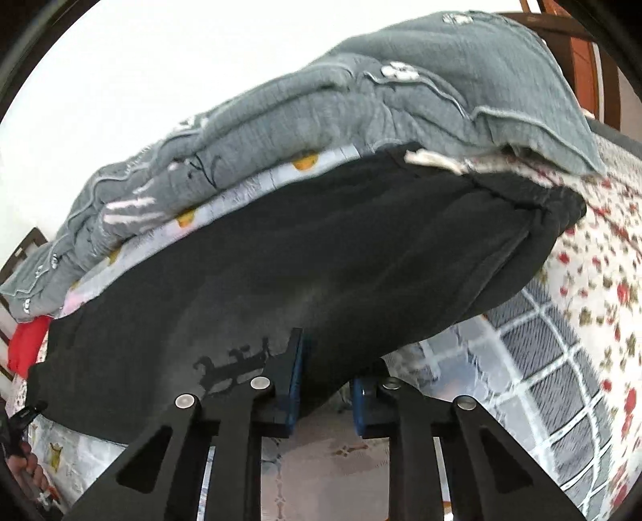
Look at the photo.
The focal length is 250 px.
From the camera's point of view, which is nearer: the white drawstring at pixel (431,158) or the black emblem at pixel (235,366)? the black emblem
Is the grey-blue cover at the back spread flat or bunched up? It is bunched up in a long, loose roll.
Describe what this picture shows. A black two-jawed gripper is over a pair of dark pants lying on patterned bedding, with a bunched grey-blue cover behind them and a hand at the lower left.
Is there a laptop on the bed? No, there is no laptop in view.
